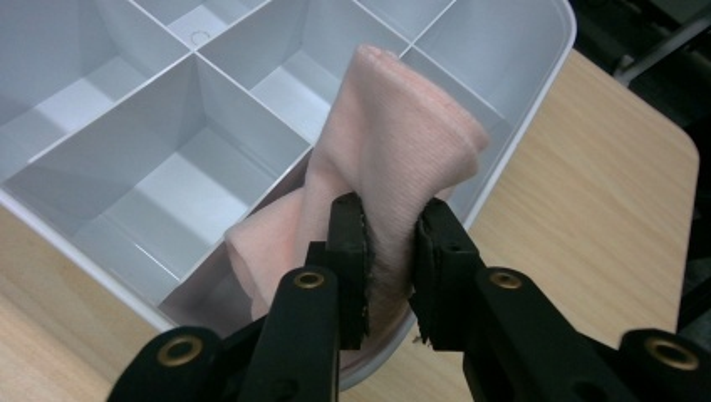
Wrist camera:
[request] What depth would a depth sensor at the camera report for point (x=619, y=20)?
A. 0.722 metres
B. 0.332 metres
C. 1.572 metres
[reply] C. 1.572 metres
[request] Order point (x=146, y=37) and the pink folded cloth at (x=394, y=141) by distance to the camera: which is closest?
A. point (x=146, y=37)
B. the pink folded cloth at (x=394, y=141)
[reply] B. the pink folded cloth at (x=394, y=141)
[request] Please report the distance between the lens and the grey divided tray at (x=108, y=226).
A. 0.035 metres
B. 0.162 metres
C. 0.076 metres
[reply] B. 0.162 metres
